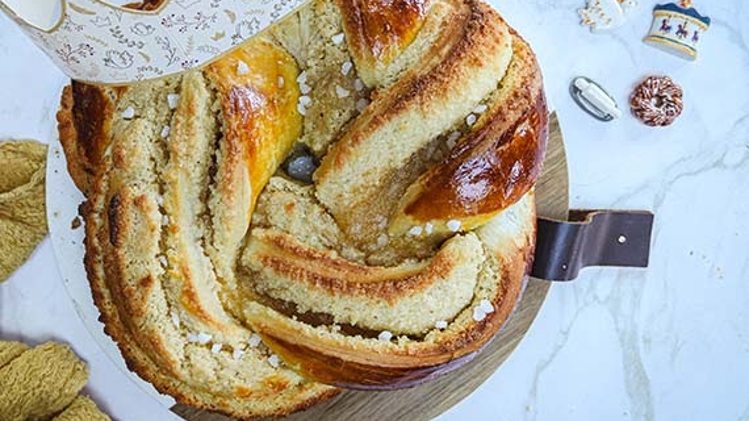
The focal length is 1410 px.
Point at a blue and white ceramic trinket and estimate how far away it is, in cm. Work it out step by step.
Location: (677, 28)
Endpoints: (643, 40), (708, 17)
Apparent size = √((708 − 643)² + (40 − 17)²) = 69 px
True size ≈ 3.6 cm
Distance from the camera = focal length × true size ÷ apparent size = 1410 × 3.6 ÷ 69 = 73.6 cm
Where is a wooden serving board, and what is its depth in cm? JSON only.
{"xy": [413, 401], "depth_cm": 70.3}
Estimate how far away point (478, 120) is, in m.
0.622
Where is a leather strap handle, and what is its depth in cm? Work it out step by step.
Location: (591, 242)
Endpoints: (535, 254), (651, 229)
Apparent size = √((651 − 535)² + (254 − 229)²) = 119 px
True size ≈ 5.8 cm
Distance from the camera = focal length × true size ÷ apparent size = 1410 × 5.8 ÷ 119 = 68.7 cm
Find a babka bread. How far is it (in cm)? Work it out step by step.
Location: (334, 226)
Endpoints: (101, 309), (539, 80)
Apparent size = √((539 − 101)² + (309 − 80)²) = 494 px
True size ≈ 21.9 cm
Distance from the camera = focal length × true size ÷ apparent size = 1410 × 21.9 ÷ 494 = 62.5 cm
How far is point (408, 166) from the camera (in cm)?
63.0
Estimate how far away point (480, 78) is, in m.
0.621
